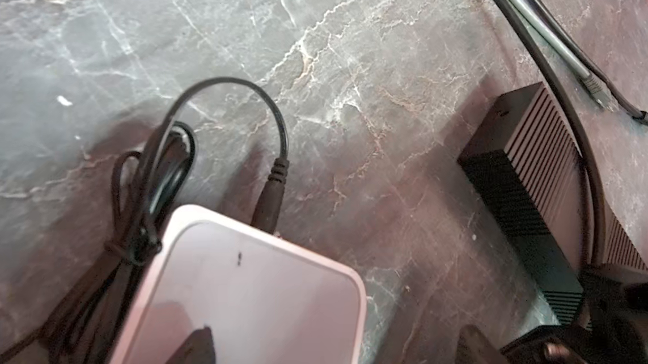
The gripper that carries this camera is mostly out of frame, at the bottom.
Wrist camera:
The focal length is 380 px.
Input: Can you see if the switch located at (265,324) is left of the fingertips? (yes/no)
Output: Yes.
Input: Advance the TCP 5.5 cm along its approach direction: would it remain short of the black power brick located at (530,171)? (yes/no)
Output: Yes.
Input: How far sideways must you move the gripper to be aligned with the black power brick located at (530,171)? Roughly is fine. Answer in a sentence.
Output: To be in line with the black power brick located at (530,171), the fingertips should slide 4 in to the right.
